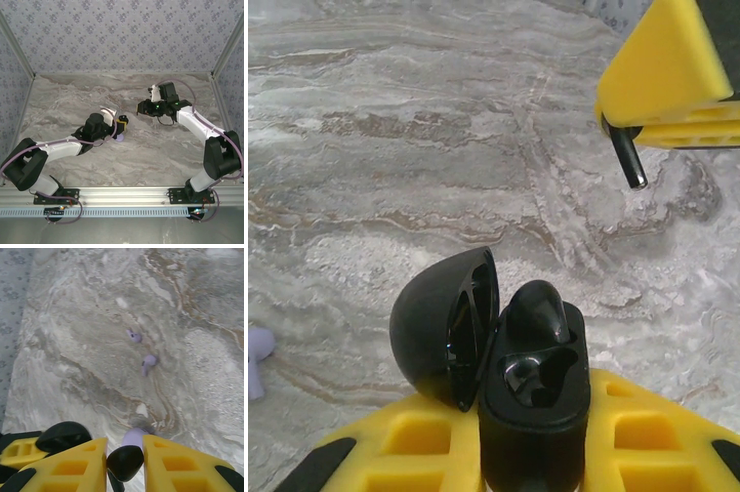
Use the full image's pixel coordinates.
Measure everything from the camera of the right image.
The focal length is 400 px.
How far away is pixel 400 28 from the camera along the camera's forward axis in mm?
417

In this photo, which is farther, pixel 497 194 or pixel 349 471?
pixel 497 194

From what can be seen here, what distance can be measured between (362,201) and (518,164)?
13.6cm

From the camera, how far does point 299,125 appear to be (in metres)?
0.298

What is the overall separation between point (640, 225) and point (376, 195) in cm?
21.8

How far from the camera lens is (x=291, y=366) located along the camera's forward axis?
0.665ft

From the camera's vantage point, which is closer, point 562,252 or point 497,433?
point 497,433

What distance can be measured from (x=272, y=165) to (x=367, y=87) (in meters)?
0.117

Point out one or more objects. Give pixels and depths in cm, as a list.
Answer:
- socket (531, 373): 7.8 cm

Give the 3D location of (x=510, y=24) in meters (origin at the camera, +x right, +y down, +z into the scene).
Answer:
(0.020, -0.279, 0.503)

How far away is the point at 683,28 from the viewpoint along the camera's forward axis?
0.097 metres

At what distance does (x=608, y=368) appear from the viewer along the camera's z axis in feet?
0.823

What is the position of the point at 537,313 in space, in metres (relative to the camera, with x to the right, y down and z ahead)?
(0.009, 0.014, 0.086)

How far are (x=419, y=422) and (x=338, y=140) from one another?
0.275m

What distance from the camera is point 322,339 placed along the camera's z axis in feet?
0.703

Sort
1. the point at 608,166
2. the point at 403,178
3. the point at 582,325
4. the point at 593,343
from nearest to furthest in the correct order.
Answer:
1. the point at 582,325
2. the point at 593,343
3. the point at 403,178
4. the point at 608,166

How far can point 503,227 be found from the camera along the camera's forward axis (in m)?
0.297

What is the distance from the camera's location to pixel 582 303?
276 mm
